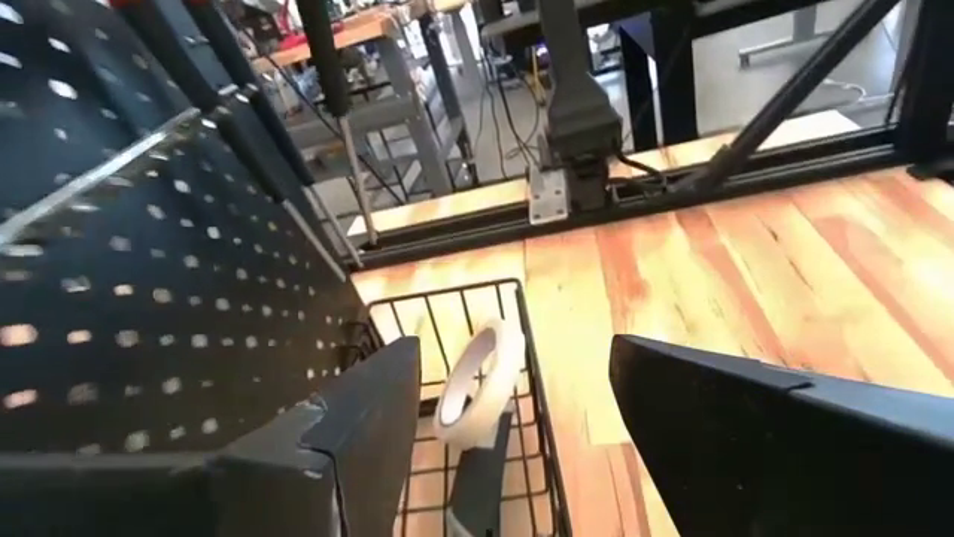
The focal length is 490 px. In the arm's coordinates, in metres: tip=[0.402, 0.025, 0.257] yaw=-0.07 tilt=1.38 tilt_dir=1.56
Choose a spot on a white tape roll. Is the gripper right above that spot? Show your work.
White tape roll: pixel (465, 427)
Going straight down, the gripper lands: below the picture
Gap right in the picture ≈ -0.074 m
Gap up in the picture ≈ 0.135 m
Picture right, in the arm's axes = (cos(yaw), sin(yaw)) = (cos(-0.07), sin(-0.07)) = (0.998, -0.070)
Picture up, in the arm's axes = (-sin(yaw), cos(yaw)) = (0.070, 0.998)
Move = gap right × picture right + gap up × picture up = -0.074 × (0.998, -0.070) + 0.135 × (0.070, 0.998) = (-0.064, 0.140) m
Target = tip + move = (0.402, 0.025) + (-0.064, 0.140) = (0.338, 0.165) m
Length of the move = √((-0.064)² + 0.140²) = 0.154 m
Lined up (within 0.02 m)? 0.154 ≥ 0.02, so no
